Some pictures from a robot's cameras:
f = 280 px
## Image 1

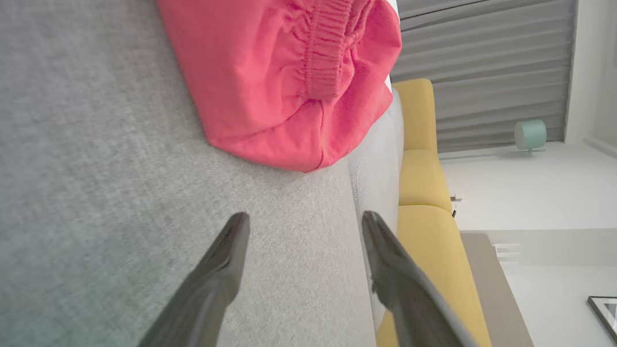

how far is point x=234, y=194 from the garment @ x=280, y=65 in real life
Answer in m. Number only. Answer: 0.068
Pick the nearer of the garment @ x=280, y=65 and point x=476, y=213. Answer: garment @ x=280, y=65
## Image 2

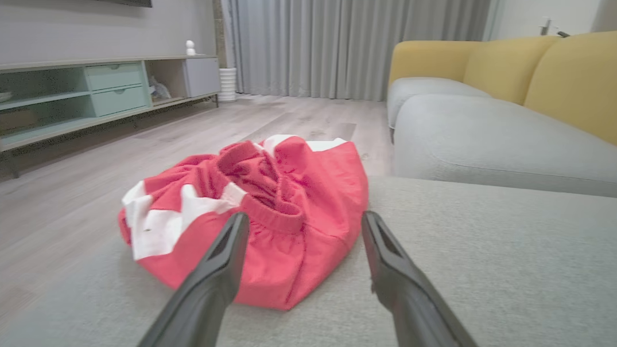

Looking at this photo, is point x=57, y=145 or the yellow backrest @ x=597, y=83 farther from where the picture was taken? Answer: point x=57, y=145
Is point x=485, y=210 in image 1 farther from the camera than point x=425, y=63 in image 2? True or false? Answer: False
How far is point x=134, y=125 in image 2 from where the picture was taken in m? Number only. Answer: 2.222
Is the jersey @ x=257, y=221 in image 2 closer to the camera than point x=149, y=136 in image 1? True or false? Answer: False
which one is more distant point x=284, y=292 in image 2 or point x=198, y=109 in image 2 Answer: point x=198, y=109 in image 2
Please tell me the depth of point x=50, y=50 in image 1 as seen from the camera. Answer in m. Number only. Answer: 0.075
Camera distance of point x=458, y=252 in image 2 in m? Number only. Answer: 0.258
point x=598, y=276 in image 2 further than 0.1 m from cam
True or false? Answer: True
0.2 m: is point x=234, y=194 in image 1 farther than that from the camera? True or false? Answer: False
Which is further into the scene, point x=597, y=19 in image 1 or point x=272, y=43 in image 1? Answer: point x=597, y=19 in image 1
